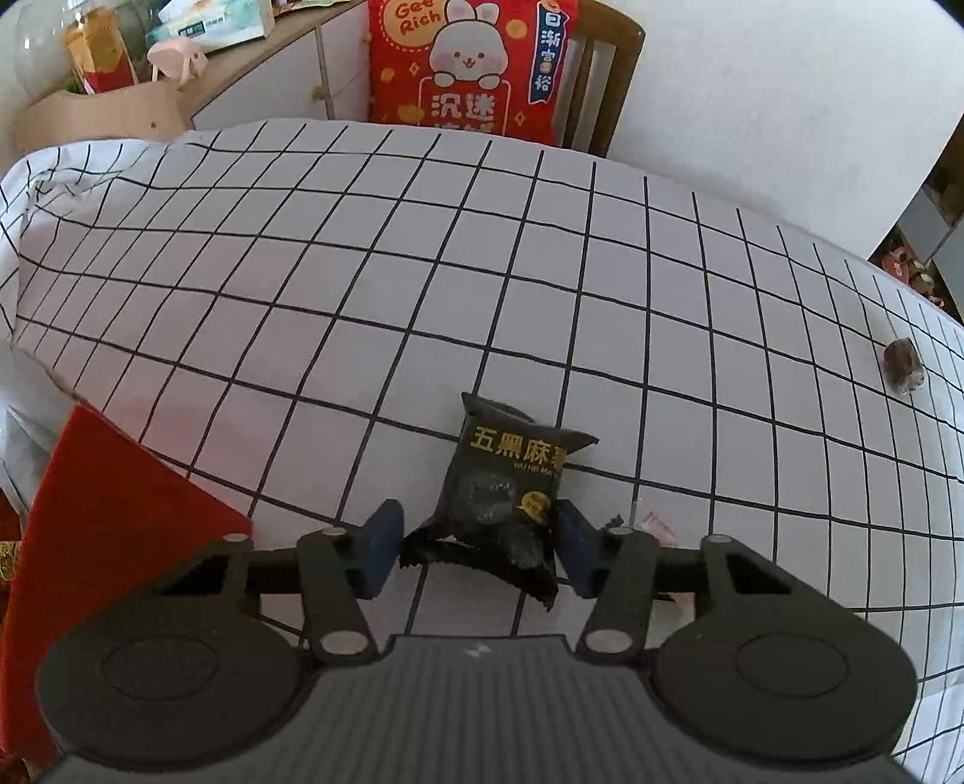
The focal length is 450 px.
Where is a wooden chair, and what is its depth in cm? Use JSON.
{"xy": [625, 63], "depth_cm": 58.3}
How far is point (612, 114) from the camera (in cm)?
68.4
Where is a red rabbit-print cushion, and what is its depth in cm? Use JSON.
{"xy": [470, 67], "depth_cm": 59.2}
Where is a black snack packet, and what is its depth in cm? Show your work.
Location: (507, 495)
Edges: (479, 569), (526, 414)
Size in pixels = sqrt((526 - 479)^2 + (569 - 414)^2) = 162 px
Actual size ≈ 5.8 cm
Distance = focal length * actual size / size in pixels = 450 * 5.8 / 162 = 16.1 cm
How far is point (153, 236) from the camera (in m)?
0.240
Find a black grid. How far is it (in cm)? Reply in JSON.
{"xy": [374, 290], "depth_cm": 22.0}
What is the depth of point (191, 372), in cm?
19.4
